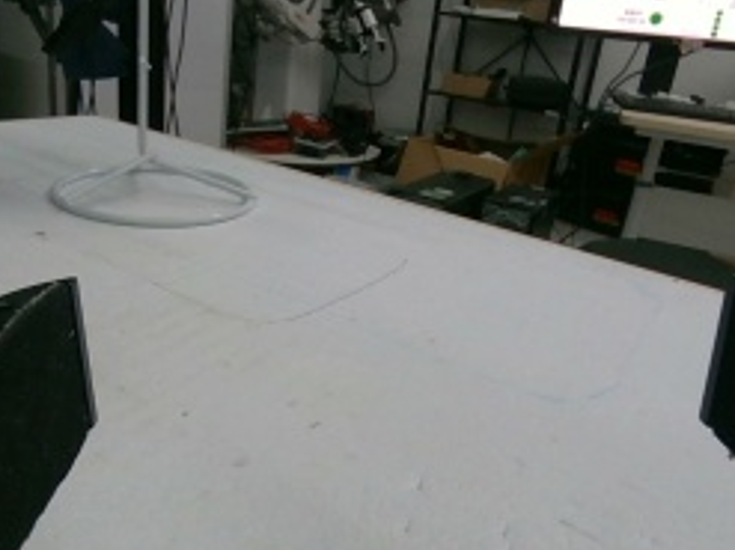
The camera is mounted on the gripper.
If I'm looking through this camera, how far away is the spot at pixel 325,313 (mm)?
307 mm

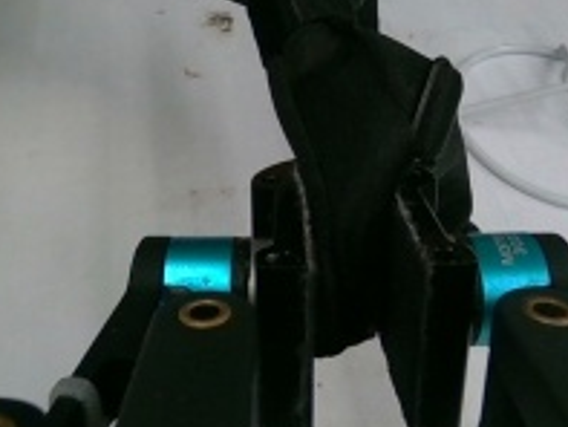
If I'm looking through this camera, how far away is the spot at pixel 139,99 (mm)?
351 mm

